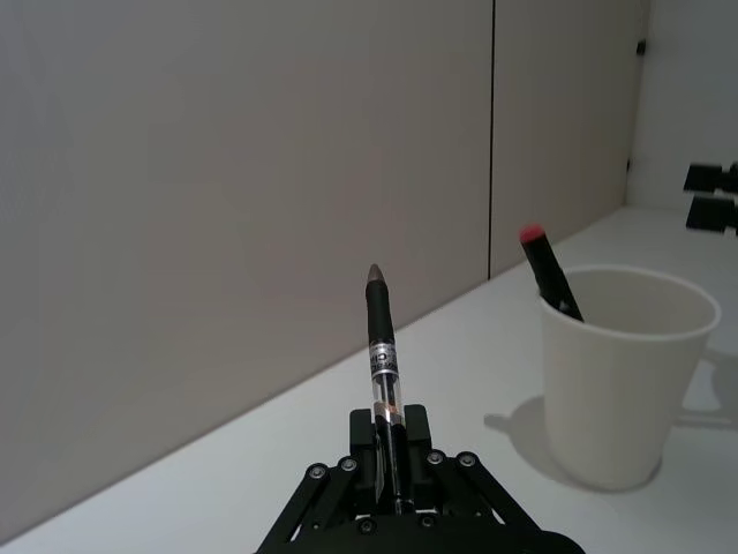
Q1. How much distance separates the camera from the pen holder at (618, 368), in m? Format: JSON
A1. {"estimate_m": 0.220}

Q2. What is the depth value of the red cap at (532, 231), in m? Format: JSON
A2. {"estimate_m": 0.244}

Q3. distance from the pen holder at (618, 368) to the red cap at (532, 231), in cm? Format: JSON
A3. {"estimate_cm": 8.0}

